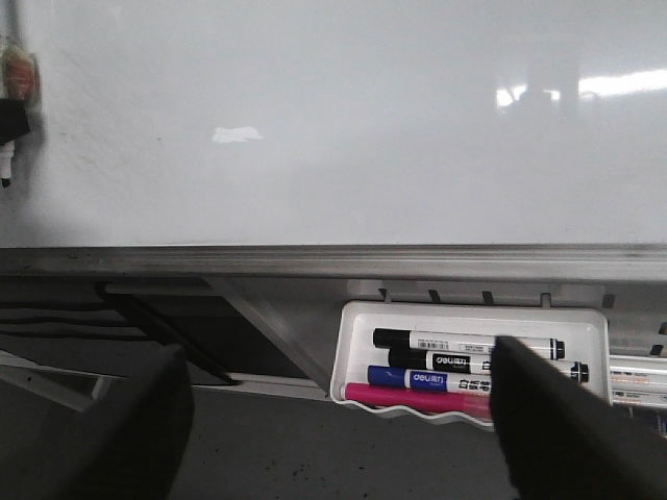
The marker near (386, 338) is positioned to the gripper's right.
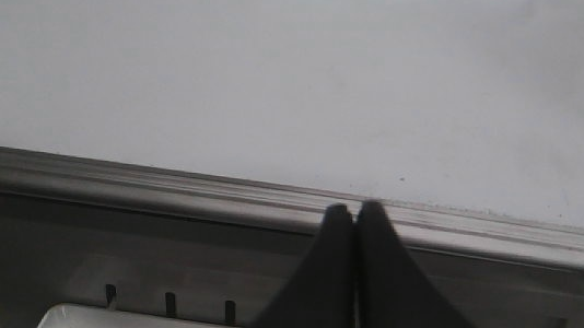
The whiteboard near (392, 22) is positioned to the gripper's right.
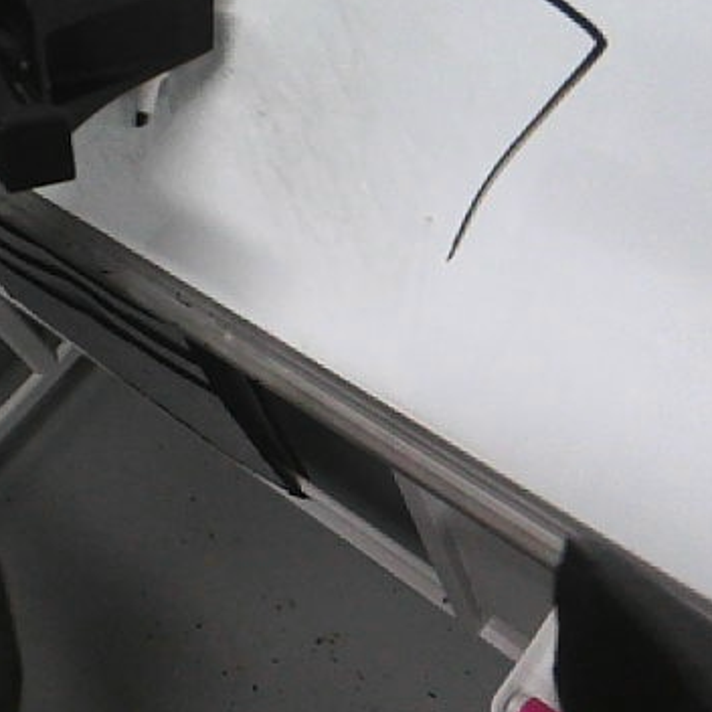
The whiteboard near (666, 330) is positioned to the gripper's right.
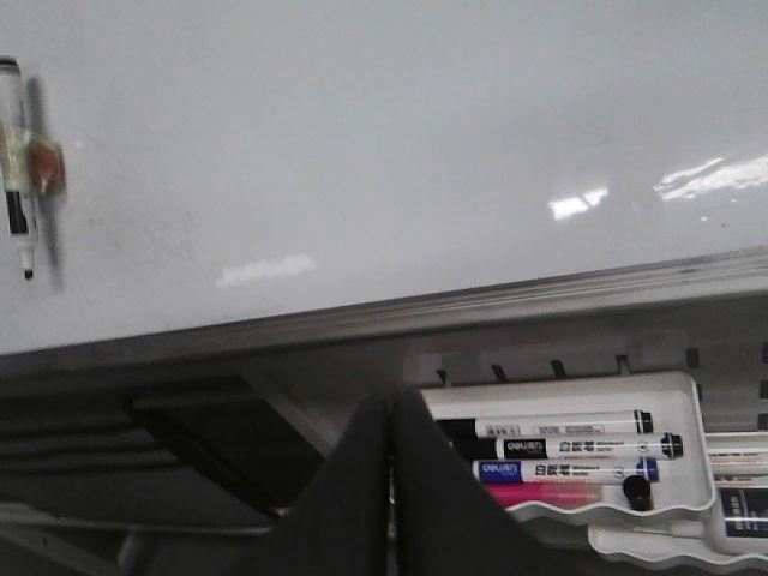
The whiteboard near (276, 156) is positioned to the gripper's left.
